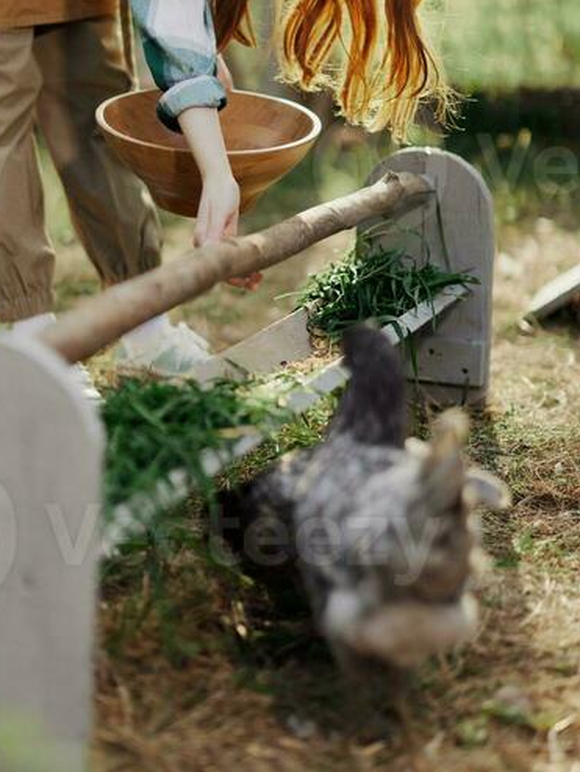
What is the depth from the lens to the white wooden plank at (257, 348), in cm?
264.3
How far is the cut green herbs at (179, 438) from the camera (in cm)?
203.5
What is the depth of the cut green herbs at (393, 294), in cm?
284.8
